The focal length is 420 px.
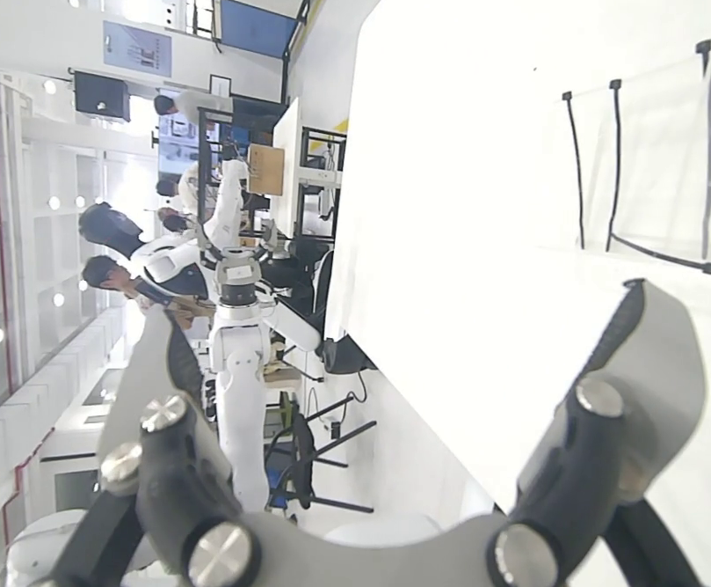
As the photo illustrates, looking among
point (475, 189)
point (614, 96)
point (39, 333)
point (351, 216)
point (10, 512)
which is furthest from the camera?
point (39, 333)

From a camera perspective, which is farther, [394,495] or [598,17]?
[394,495]

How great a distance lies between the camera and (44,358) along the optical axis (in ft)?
17.391

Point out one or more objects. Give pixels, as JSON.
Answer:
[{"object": "zip ties", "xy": [616, 162]}]

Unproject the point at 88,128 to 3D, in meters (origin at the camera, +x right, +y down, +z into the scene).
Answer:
(-3.214, -2.025, 5.082)

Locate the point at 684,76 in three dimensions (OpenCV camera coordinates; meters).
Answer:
(0.181, -0.119, 0.200)

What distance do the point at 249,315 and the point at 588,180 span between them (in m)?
0.562

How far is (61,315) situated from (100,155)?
2.162 m

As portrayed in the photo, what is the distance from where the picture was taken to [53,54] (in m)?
4.410

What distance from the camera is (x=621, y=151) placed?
233 mm

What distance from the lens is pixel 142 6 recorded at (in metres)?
4.852

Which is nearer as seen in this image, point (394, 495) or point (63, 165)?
point (394, 495)

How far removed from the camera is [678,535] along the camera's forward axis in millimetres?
195

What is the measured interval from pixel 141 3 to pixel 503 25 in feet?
19.988

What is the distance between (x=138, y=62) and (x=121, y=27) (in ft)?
1.196

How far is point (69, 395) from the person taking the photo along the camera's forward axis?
5146 mm

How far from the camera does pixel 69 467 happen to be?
5.202 meters

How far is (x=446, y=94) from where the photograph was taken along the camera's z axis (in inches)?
17.13
